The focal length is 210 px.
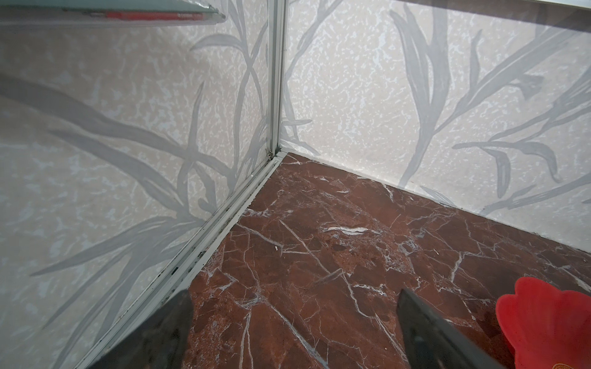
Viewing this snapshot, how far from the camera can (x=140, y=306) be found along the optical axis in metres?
0.342

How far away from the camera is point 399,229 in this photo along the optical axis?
1.487ft

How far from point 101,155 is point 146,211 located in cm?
10.6

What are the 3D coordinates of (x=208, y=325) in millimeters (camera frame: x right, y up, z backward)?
(-122, -188, -294)

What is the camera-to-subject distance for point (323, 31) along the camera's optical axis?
453mm

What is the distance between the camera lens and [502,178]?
480 mm

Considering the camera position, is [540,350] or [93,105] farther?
[540,350]

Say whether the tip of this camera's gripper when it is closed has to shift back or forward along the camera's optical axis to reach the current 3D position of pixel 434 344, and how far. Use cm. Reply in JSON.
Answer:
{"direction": "back", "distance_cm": 2.5}

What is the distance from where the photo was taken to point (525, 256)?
43.6 centimetres

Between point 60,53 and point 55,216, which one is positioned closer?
point 60,53

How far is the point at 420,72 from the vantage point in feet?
1.413

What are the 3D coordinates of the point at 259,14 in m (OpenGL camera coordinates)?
(-0.071, 0.321, -0.422)

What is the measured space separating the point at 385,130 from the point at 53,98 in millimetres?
560

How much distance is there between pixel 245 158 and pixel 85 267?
1.173 feet

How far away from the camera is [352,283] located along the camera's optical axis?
1.172 feet

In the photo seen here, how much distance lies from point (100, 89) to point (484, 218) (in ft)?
2.458

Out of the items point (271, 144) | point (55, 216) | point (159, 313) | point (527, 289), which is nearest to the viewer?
point (159, 313)

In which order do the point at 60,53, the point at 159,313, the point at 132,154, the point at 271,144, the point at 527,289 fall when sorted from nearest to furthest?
the point at 159,313
the point at 60,53
the point at 132,154
the point at 527,289
the point at 271,144

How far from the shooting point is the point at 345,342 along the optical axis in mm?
297

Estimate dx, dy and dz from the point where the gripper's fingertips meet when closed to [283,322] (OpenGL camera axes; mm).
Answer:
(-16, -141, -212)

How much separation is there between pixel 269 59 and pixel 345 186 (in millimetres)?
347

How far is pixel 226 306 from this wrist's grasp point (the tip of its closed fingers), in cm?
27.0

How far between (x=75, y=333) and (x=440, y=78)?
0.720 meters

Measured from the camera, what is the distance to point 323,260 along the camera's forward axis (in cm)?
38.3

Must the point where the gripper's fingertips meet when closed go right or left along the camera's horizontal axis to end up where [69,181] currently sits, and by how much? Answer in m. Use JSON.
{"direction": "left", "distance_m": 0.238}

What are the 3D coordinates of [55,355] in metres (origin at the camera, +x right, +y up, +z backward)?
(-0.299, -0.201, -0.259)

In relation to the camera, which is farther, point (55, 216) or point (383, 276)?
point (383, 276)
